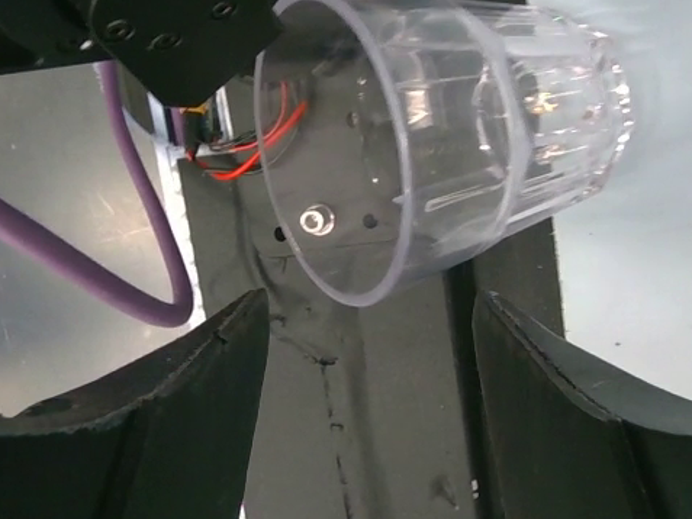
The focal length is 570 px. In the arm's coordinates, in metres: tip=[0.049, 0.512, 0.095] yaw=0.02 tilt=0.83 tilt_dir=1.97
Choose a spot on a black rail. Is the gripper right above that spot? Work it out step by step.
Black rail: at (383, 464)
Going straight down, the gripper lands at: (447, 253)
Error right in the picture ≈ -0.028 m
Error up in the picture ≈ -0.095 m
Picture right, in the arm's axes = (cos(yaw), sin(yaw)) = (cos(0.02), sin(0.02)) = (1.000, 0.020)
Picture up, in the arm's axes = (-sin(yaw), cos(yaw)) = (-0.020, 1.000)
Move = error right * picture right + error up * picture up = -0.028 * (1.000, 0.020) + (-0.095) * (-0.020, 1.000) = (-0.026, -0.096) m
New position = tip + move = (0.049, 0.512) + (-0.026, -0.096) = (0.023, 0.416) m
Length of the move = sqrt((-0.026)^2 + (-0.096)^2) = 0.099 m
Lined up (within 0.02 m)? 0.099 >= 0.02, so no
